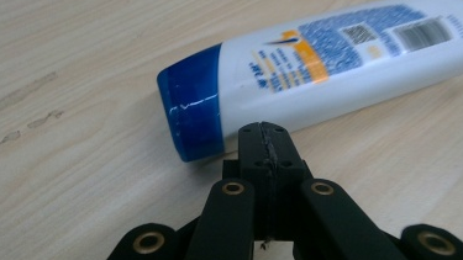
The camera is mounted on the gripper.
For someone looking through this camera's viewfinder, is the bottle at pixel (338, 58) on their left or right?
right

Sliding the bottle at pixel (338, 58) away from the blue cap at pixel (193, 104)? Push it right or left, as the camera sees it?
right

